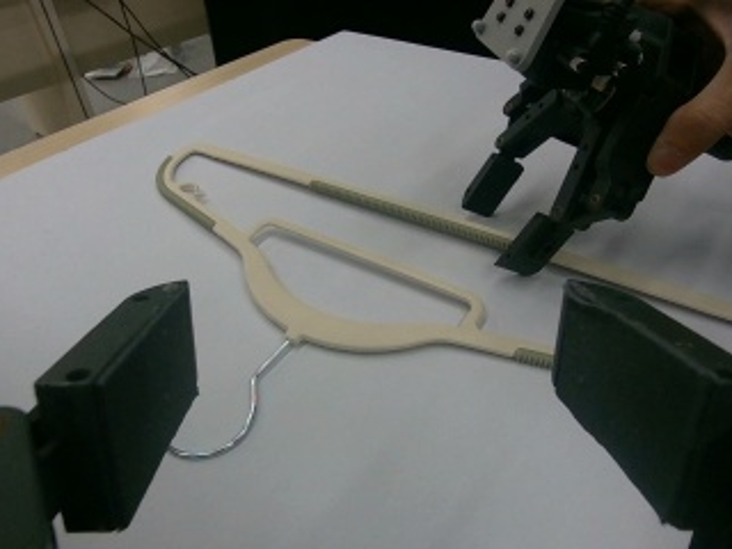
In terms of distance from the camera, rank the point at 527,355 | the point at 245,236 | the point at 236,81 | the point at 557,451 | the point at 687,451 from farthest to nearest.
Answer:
the point at 236,81
the point at 245,236
the point at 527,355
the point at 557,451
the point at 687,451

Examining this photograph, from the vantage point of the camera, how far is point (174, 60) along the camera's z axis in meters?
1.564

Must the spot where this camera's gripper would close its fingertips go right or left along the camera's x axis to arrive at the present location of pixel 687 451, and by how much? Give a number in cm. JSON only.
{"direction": "right", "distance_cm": 4.1}

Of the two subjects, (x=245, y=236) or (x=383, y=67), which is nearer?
(x=245, y=236)

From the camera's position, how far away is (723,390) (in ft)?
0.217

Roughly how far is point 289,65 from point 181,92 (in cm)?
12.6

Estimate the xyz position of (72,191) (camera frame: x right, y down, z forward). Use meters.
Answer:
(-0.229, -0.065, 0.371)

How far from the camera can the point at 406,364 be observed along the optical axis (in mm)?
248

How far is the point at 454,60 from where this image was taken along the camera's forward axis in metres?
0.550

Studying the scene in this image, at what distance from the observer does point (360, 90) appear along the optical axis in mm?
496

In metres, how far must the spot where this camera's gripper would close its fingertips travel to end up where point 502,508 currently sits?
0.127

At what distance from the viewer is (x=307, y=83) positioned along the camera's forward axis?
51.1 centimetres

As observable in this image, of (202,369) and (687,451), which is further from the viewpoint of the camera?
(202,369)

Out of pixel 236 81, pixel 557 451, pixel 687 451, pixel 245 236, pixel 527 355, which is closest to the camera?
pixel 687 451

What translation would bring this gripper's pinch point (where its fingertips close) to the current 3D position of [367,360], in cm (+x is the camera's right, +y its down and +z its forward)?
(-0.3, 3.6, 13.6)

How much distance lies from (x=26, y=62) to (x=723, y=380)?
1.662 m

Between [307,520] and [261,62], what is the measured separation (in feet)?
1.853

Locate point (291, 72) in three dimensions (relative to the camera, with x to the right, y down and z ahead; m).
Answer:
(-0.082, -0.221, 0.536)

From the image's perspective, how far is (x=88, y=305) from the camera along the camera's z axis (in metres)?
0.281

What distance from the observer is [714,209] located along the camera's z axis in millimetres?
340

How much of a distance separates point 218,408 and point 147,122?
0.333m

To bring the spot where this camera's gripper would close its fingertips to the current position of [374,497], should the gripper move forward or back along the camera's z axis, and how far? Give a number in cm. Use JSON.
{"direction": "forward", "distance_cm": 8.5}

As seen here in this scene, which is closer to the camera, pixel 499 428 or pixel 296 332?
pixel 499 428

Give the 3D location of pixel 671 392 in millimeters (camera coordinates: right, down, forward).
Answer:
(43, 17, 73)

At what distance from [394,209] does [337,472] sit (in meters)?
0.187

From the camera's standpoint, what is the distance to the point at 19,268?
0.305 metres

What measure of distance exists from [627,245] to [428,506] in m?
0.210
